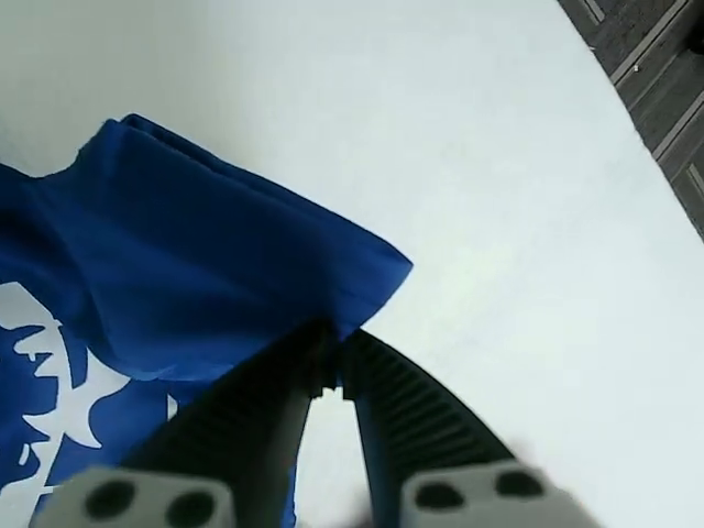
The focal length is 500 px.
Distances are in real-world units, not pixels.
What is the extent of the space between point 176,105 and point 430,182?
0.483 ft

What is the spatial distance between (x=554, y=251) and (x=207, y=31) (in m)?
0.25

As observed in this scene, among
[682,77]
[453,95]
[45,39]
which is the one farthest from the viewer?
[682,77]

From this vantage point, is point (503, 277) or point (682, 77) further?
point (682, 77)

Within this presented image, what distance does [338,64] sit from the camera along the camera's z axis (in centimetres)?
27.7

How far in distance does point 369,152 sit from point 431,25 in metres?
0.08

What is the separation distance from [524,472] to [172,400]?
200mm

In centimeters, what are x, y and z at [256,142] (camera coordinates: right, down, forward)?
(-4.7, -6.2, 26.6)

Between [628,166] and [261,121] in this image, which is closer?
[261,121]

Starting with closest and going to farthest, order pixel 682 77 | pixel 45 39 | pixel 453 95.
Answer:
1. pixel 45 39
2. pixel 453 95
3. pixel 682 77

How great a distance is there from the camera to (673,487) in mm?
381

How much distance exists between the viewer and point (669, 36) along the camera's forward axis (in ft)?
3.73

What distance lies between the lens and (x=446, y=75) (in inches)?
11.71

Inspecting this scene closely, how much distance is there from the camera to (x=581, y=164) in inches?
13.05

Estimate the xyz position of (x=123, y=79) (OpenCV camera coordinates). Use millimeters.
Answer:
(-110, -89, 250)

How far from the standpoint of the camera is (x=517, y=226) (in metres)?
0.32

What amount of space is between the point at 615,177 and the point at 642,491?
0.23 meters

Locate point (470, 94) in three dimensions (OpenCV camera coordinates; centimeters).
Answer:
(7.5, -9.9, 30.3)

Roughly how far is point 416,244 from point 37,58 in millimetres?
216

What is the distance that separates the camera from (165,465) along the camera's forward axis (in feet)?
0.27

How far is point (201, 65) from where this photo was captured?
0.26 m

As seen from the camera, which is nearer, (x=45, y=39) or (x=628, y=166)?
(x=45, y=39)

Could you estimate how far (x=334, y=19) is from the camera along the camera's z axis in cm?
27.5
